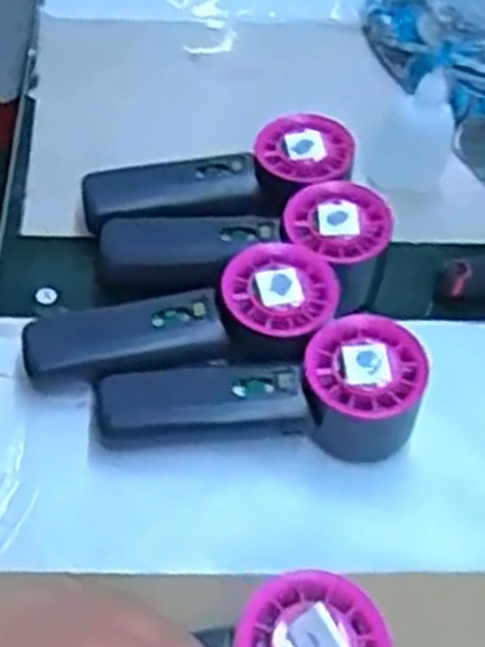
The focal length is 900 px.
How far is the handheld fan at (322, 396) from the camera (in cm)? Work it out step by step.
Edges: (96, 386), (427, 386)
Actual span: about 15.9 cm
Span in pixels = 427 - 96 = 331 px
Distance = focal length * actual span / span in pixels = 900 * 15.9 / 331 = 43.2 cm
